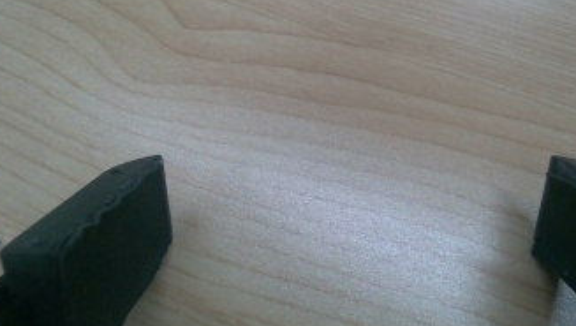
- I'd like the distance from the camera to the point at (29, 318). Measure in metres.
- 0.058 m
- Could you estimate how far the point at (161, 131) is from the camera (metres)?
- 0.114 m
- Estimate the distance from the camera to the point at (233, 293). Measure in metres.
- 0.094 m
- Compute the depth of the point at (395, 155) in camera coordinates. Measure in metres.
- 0.106 m
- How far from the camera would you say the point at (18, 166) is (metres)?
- 0.113 m
